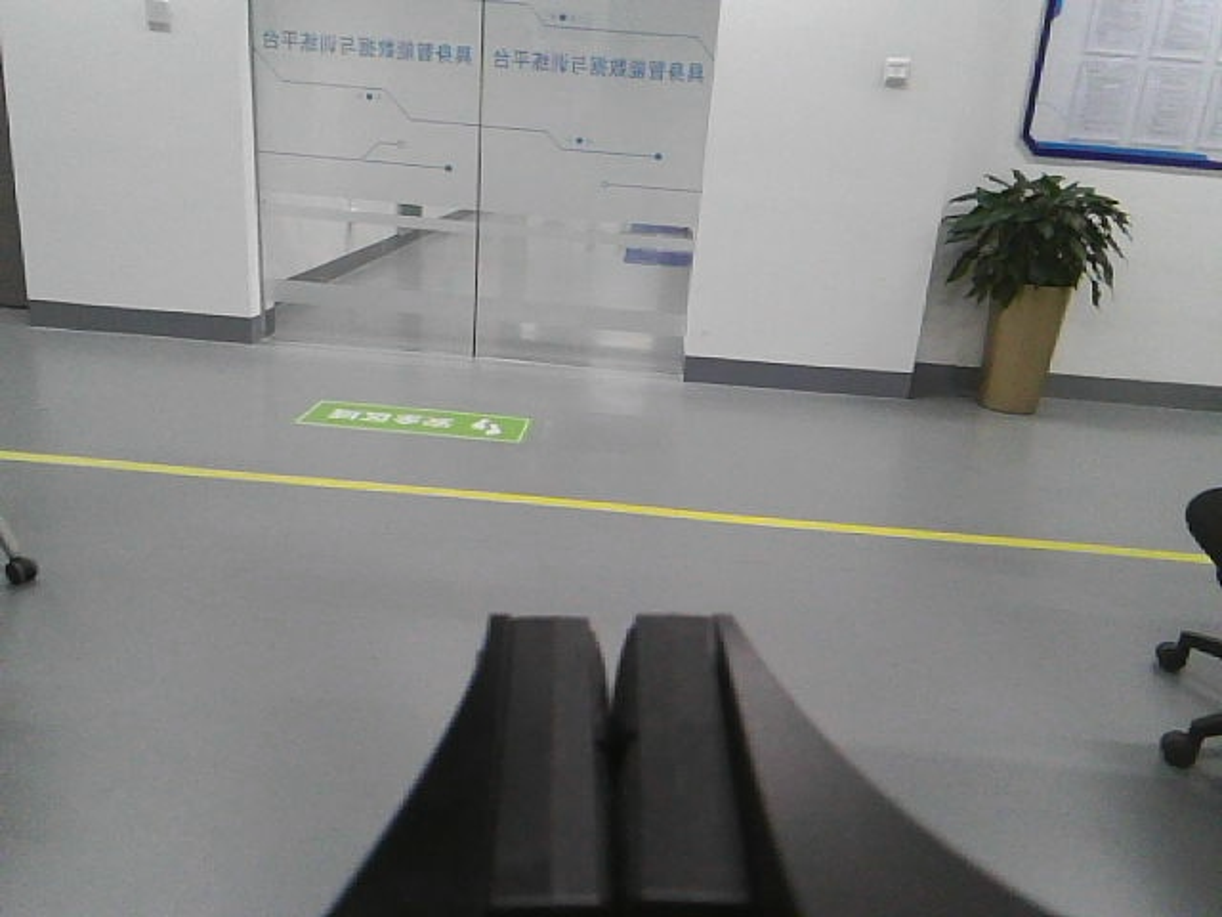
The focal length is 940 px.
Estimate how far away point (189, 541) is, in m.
2.217
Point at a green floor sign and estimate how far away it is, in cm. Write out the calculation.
Pixel: (415, 423)
Edges: (305, 412), (527, 430)
Apparent size = sqrt((527 - 305)^2 + (430 - 412)^2) = 223 px
Physical size: about 74.6 cm
Distance from the camera = focal length * physical size / apparent size = 940 * 74.6 / 223 = 314.5 cm
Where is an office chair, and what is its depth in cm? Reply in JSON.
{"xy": [1169, 656], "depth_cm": 196.8}
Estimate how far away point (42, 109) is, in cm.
374.8
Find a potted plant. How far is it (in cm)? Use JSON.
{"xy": [1032, 268], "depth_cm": 359.0}
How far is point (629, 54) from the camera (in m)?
3.638
